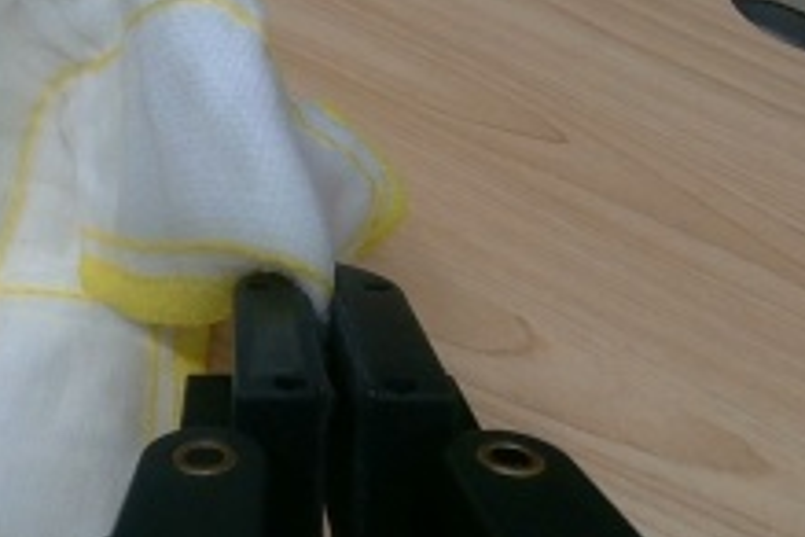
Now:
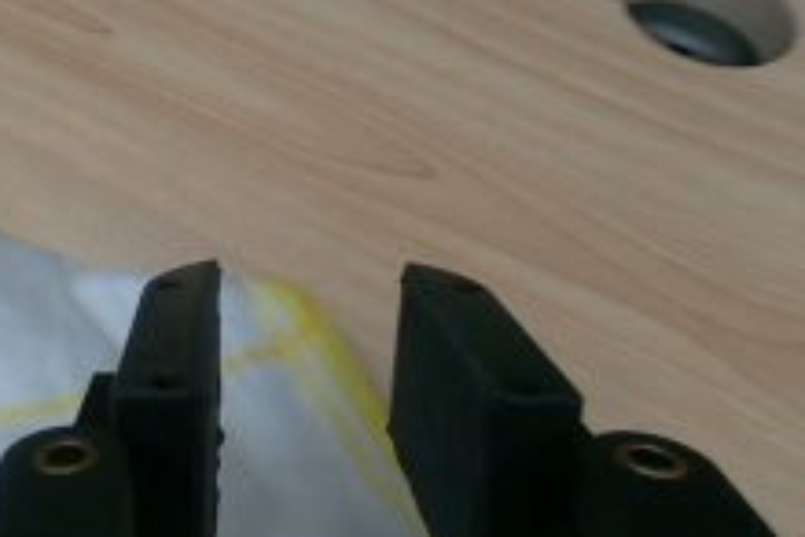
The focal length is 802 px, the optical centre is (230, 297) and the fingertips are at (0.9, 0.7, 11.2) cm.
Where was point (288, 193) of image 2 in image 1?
[430, 149]
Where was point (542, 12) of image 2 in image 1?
out of view
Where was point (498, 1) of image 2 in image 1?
out of view
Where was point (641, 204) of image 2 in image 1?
[761, 174]
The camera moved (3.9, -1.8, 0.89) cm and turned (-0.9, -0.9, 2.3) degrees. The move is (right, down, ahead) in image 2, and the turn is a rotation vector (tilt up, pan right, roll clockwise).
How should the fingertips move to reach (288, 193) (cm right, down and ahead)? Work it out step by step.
In image 1: (430, 149)
Lens distortion: small
With the camera's turn undone = (430, 149) rotated by (0.9, 0.9, -2.3) degrees = (438, 127)
Parallax in x = 438 − 288 = 150 px
Pixels from centre = 438 − 230 = 208 px
Depth = (focal length × move right − pixels from centre × move ahead) / parallax = (802 × 3.9 − 208 × 0.89) / 150 = (3127.8 − 185.12) / 150 = 2942.68 / 150 = 19.6 cm
Right of the camera = (x − centre x) × depth / focal length = (288 − 230) × 19.6 / 802 = 1.4 cm
Down from the camera = (y − centre y) × depth / focal length = (193 − 297) × 19.6 / 802 = -2.5 cm
From the fingertips = (right, down, depth) − fingertips = (1.4, -2.5, 19.6) − (0.9, 0.7, 11.2) = (0.5, -3.2, 8.4) cm
Would closing now pinch that exact spot? no
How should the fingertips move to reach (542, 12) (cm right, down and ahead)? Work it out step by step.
In image 1: out of view, so can't triangulate
Depth by eye ≈ 23.2 cm
Right of the camera = (x − centre x) × depth / focal length = (542 − 230) × 23.2 / 802 = 9.0 cm
Down from the camera = (y − centre y) × depth / focal length = (12 − 297) × 23.2 / 802 = -8.2 cm
From the fingertips = (right, down, depth) − fingertips = (9.0, -8.2, 23.2) − (0.9, 0.7, 11.2) = (8.1, -8.9, 12.0) cm
Would closing now pinch that exact spot? no
